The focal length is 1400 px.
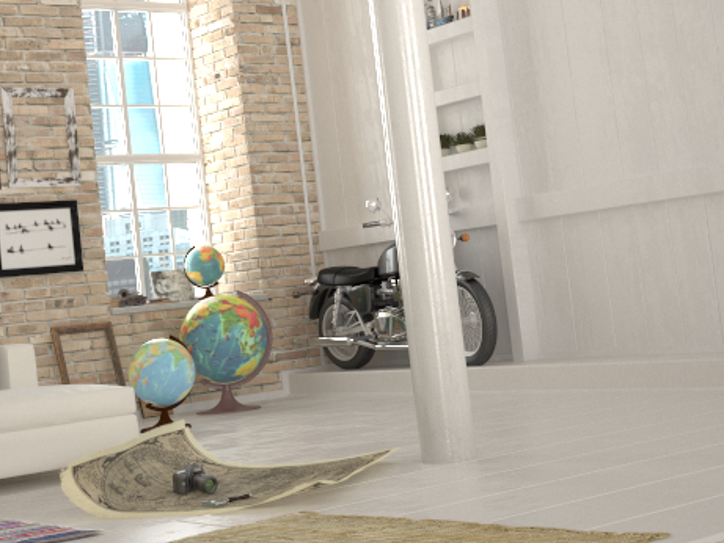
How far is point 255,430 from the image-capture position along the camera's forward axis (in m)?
8.53

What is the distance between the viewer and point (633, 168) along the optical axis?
30.8ft

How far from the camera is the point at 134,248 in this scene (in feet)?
37.5

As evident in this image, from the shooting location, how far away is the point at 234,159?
11.6m

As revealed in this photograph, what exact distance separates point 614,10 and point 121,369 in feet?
14.2

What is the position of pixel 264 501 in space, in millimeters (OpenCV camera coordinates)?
(-360, 836, 5143)

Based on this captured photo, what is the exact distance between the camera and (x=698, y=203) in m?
9.03

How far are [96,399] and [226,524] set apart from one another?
203cm

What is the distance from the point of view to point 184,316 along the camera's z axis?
35.7ft

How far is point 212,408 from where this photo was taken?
10.4m

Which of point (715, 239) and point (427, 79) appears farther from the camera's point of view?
point (715, 239)

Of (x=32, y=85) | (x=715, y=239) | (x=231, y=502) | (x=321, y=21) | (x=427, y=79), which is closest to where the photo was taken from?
(x=231, y=502)

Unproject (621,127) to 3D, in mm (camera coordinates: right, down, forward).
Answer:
(1692, -954, 9435)

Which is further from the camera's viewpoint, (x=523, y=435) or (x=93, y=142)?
(x=93, y=142)

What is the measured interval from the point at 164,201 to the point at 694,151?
4576mm

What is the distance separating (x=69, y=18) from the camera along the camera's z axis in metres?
10.4

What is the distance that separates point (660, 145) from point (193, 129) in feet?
14.1

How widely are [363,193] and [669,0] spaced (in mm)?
3252

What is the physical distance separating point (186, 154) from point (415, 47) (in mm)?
5963

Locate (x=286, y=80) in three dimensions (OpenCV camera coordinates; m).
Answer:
(-0.64, -1.61, 11.73)

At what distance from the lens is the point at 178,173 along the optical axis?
38.6 feet

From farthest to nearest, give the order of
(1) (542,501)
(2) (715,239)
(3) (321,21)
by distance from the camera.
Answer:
1. (3) (321,21)
2. (2) (715,239)
3. (1) (542,501)

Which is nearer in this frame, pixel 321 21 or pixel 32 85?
pixel 32 85
